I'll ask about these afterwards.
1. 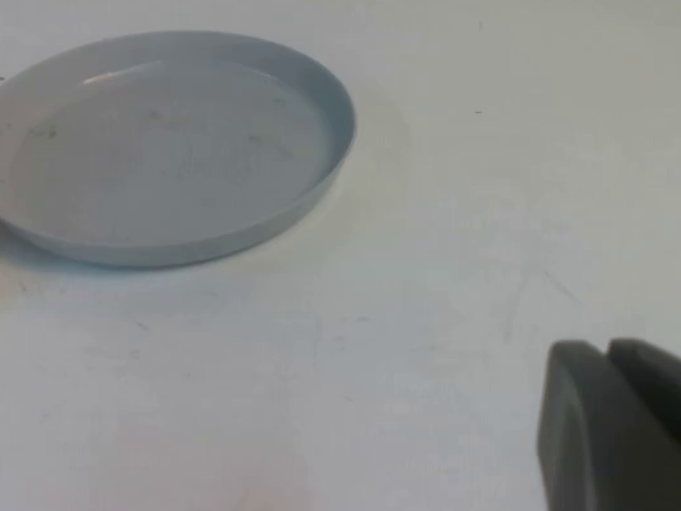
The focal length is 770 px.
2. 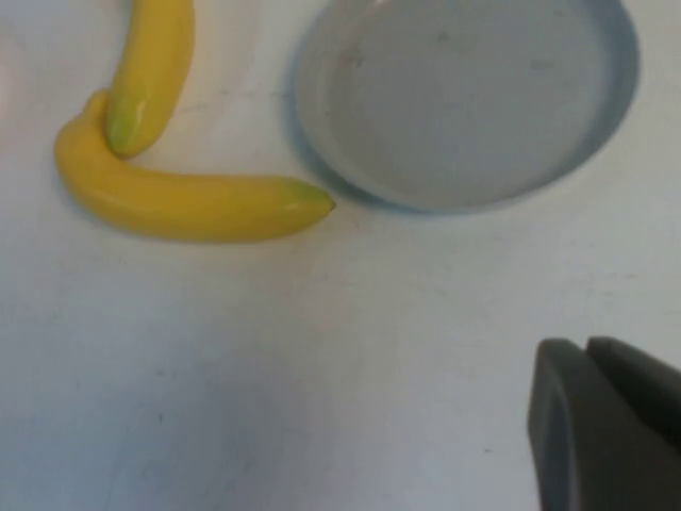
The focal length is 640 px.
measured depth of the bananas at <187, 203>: 0.35 m
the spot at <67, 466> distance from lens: 0.33 m
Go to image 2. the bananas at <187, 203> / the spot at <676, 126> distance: 0.26 m
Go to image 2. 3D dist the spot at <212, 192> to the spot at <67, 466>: 0.16 m
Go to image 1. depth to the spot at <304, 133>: 0.39 m
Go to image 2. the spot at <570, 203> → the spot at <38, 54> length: 0.37 m
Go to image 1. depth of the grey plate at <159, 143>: 0.38 m
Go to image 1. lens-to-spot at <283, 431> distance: 0.26 m
